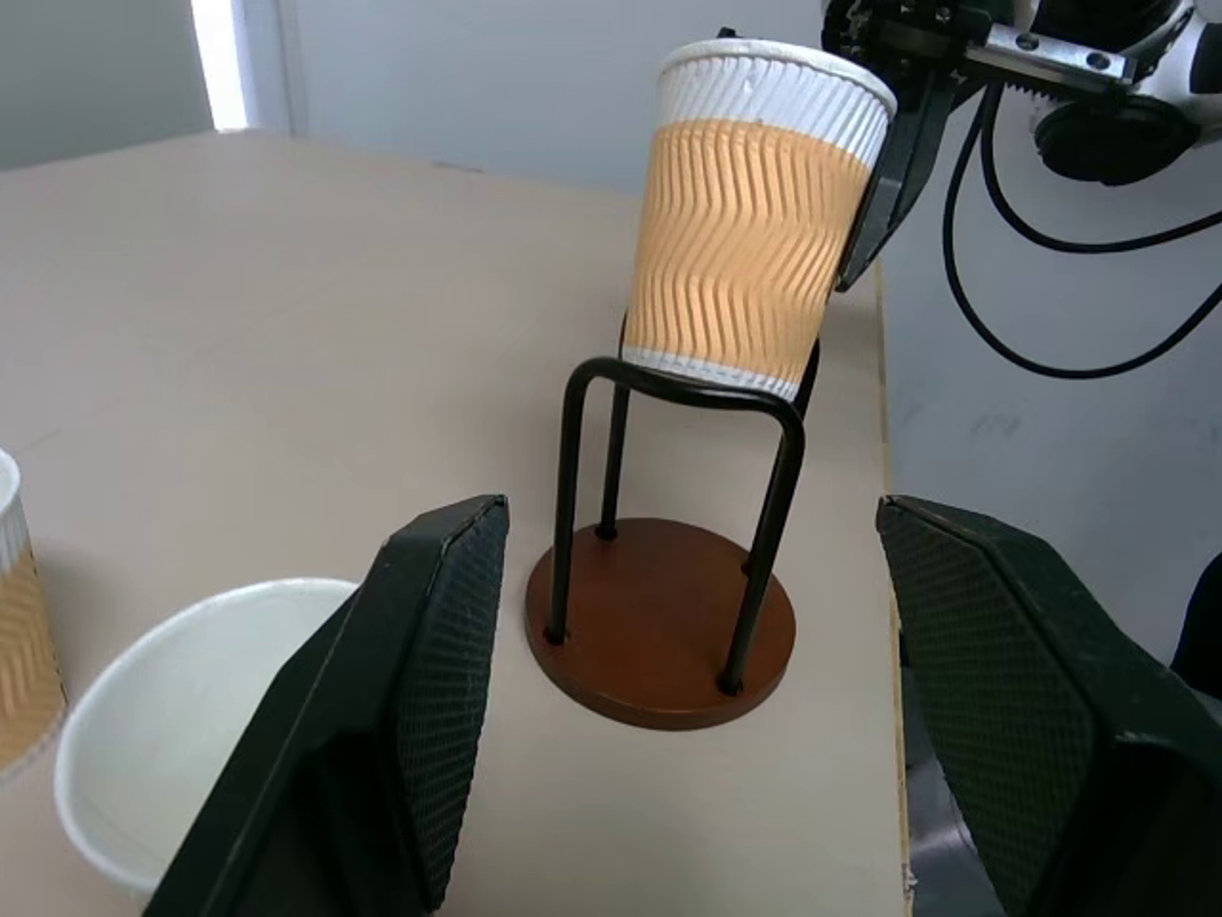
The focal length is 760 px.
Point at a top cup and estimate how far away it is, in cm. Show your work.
Position in the image: (770, 134)
Edges: (710, 381), (788, 46)
Size in the image = √((788 − 710)² + (381 − 46)²) = 344 px
Physical size ≈ 8.7 cm
Depth = focal length × physical size ÷ size in the image = 760 × 8.7 ÷ 344 = 19.2 cm
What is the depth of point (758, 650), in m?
0.26
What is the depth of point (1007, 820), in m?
0.07
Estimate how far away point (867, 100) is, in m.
0.20
